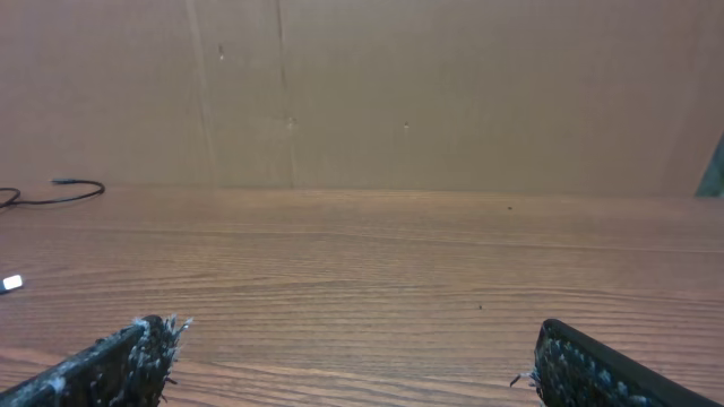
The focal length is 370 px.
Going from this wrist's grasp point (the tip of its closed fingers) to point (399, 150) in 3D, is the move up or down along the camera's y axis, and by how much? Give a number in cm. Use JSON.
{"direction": "up", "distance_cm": 12.0}

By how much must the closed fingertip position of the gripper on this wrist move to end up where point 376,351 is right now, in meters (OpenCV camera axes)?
(0.015, 0.095, 0.224)

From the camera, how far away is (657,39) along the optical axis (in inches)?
19.90

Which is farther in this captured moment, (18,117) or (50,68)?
(18,117)

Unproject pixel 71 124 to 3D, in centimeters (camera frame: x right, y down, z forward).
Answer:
(-51.0, -13.8, 64.6)

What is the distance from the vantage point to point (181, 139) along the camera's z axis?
63.7 centimetres

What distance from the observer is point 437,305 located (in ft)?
1.206

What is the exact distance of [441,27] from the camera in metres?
0.527

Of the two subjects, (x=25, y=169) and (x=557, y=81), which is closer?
(x=557, y=81)

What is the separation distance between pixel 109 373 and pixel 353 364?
0.261m

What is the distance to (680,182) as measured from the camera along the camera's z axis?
1.910 ft

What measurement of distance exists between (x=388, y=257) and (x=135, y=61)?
0.516 m

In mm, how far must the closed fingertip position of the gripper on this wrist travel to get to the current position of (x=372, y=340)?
252

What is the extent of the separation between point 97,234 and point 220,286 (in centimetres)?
24.6

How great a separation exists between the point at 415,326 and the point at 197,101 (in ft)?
1.650

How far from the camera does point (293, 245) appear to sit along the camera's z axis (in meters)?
0.475

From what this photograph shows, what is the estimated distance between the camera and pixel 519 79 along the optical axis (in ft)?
1.788

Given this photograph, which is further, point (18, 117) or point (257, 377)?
point (18, 117)

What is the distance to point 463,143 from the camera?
59.1 centimetres

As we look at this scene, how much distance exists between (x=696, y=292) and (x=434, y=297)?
0.892 feet

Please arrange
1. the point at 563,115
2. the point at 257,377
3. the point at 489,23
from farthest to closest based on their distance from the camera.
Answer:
the point at 563,115, the point at 489,23, the point at 257,377

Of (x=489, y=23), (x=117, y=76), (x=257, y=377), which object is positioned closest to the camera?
(x=257, y=377)

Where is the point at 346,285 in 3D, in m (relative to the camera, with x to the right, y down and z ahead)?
(-0.013, 0.091, 0.400)

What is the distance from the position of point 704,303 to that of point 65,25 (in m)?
0.923

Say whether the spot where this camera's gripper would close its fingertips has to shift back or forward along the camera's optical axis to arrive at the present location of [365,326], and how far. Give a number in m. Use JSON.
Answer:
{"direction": "forward", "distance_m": 0.251}

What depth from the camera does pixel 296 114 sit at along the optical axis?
60.0 centimetres

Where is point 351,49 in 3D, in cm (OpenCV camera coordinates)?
(-1.1, -23.1, 55.2)
